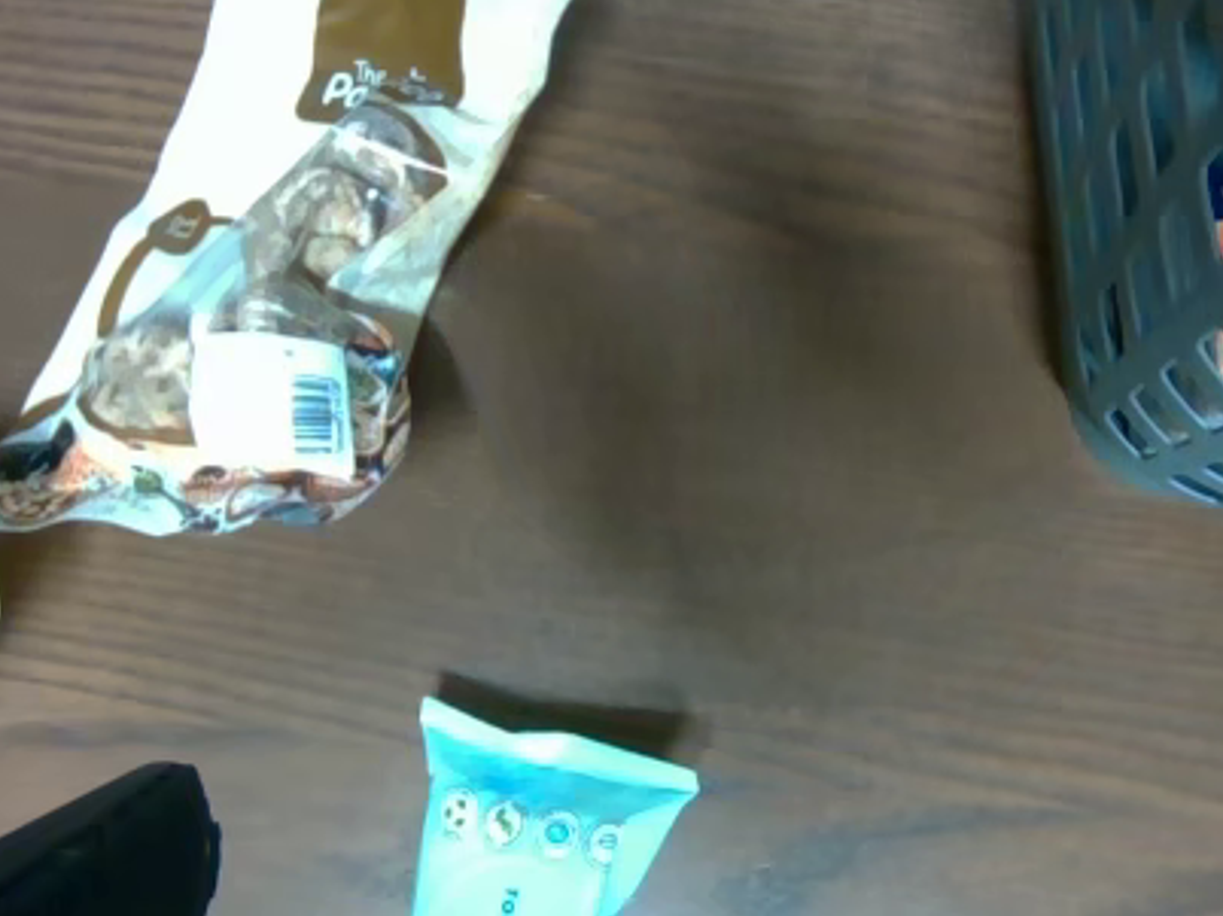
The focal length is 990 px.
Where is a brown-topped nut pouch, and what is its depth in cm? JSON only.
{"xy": [293, 260], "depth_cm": 30.4}
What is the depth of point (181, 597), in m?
0.32
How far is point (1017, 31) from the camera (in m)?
0.37
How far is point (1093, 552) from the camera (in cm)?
32.4
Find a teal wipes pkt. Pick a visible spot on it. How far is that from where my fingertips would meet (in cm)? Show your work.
Where the fingertips would meet: at (670, 823), depth: about 9.5 cm
Teal wipes pkt: at (536, 884), depth: about 26.5 cm
Forward = object depth - fingertip depth = 26.5 - 9.5 = 17.0 cm
Right of the fingertips: about -3.8 cm
Down from the fingertips: about 7.7 cm
Total distance = sqrt(forward^2 + right^2 + down^2) = sqrt(17.0^2 + (-3.8)^2 + 7.7^2) = 19.0 cm
